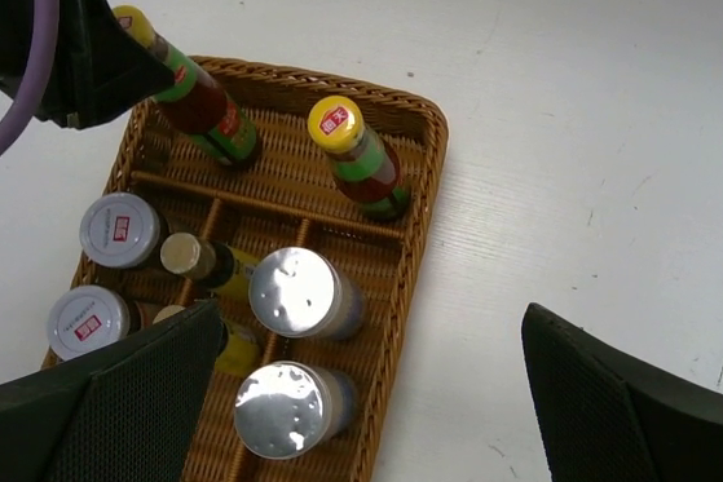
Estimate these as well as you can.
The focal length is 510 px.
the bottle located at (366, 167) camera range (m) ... 0.35
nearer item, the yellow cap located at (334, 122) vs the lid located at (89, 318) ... yellow cap
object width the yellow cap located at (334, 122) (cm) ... 3
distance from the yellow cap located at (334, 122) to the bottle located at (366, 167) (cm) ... 5
